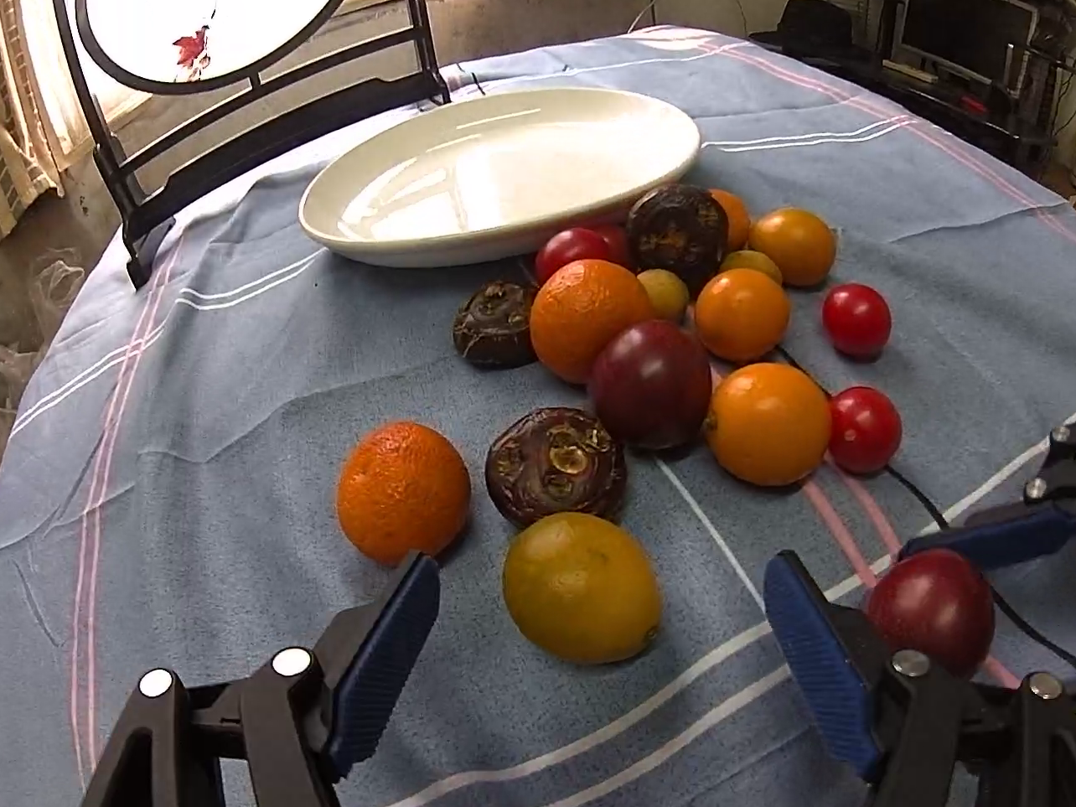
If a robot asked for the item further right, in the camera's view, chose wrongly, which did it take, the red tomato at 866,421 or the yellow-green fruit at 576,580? The yellow-green fruit
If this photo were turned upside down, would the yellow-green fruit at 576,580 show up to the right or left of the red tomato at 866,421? Right
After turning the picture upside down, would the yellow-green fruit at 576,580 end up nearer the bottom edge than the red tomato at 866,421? No
